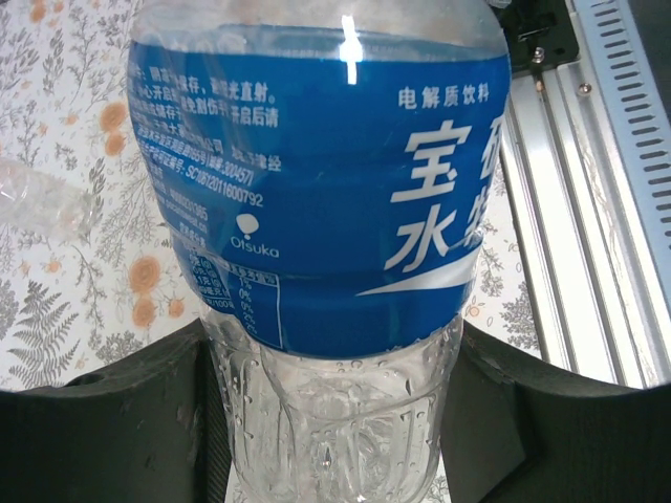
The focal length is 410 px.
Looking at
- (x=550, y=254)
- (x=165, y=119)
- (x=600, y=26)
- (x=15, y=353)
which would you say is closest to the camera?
(x=165, y=119)

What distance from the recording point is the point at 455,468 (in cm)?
10.0

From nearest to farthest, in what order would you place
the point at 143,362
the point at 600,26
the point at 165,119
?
the point at 165,119 < the point at 143,362 < the point at 600,26

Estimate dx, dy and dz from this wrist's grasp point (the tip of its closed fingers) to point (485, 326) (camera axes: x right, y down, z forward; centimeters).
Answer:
(12.6, 4.2, 18.7)

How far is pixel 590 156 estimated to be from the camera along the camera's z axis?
13.57 inches

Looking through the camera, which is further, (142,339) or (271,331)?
(142,339)

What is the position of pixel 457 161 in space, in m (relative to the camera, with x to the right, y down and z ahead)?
(0.019, -0.013, 0.061)

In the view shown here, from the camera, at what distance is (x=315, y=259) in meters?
0.062

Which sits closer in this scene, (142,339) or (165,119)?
(165,119)

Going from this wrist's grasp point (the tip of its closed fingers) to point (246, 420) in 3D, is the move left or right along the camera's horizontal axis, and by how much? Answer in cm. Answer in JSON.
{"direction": "left", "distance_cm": 2.3}

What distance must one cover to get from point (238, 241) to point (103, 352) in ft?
1.457

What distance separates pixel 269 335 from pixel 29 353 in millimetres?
514

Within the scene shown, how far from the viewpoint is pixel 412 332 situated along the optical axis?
0.074 meters

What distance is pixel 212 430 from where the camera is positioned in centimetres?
10.3

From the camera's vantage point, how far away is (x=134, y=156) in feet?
1.581

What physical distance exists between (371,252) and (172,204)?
35 mm

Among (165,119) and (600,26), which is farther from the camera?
(600,26)

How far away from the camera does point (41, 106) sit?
0.549 meters

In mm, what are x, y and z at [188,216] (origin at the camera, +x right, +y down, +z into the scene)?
(-24, -6, 68)

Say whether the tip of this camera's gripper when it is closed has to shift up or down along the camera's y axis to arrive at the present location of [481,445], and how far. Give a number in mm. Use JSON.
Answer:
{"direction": "down", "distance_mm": 20}

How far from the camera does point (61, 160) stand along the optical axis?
0.514 meters

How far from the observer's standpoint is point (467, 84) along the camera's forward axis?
0.181 feet

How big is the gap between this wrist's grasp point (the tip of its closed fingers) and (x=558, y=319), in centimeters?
25.2

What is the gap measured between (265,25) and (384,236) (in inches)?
1.29

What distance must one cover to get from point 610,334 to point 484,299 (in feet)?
0.309

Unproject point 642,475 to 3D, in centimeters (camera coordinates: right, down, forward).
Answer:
(3.2, 2.3, 4.3)
